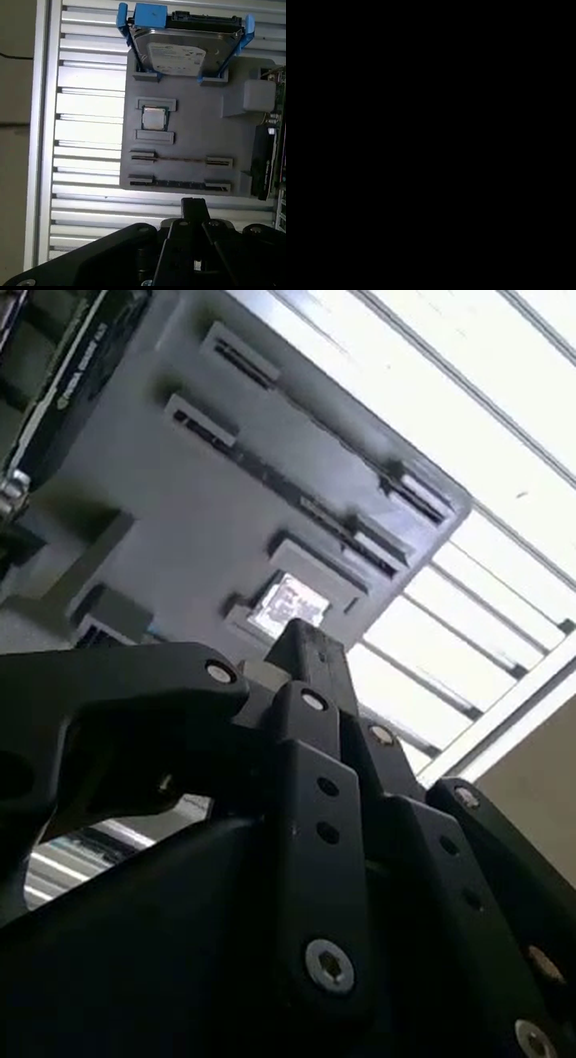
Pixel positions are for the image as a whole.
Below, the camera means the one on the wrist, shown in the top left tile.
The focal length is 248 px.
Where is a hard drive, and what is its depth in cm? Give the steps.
Location: (175, 52)
Endpoints: (123, 35), (241, 48)
Apparent size = sqrt((241 - 123)^2 + (48 - 35)^2) = 119 px
Physical size ≈ 11.1 cm
Distance = focal length * physical size / apparent size = 248 * 11.1 / 119 = 23.1 cm
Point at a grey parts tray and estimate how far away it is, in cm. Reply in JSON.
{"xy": [188, 120], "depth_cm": 35.8}
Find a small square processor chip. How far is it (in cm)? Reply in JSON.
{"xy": [155, 117], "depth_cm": 34.9}
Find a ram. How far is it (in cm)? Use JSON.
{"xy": [175, 183], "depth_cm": 36.1}
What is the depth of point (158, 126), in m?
0.353
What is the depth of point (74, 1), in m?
0.355
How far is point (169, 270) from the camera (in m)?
0.077
